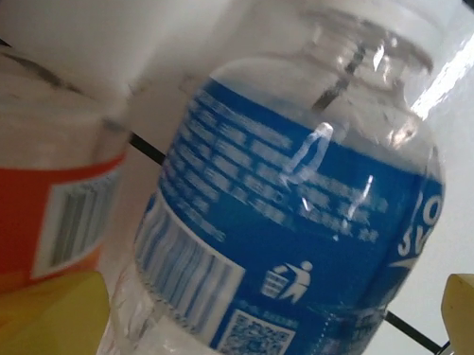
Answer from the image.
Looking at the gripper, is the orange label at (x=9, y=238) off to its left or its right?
Left.
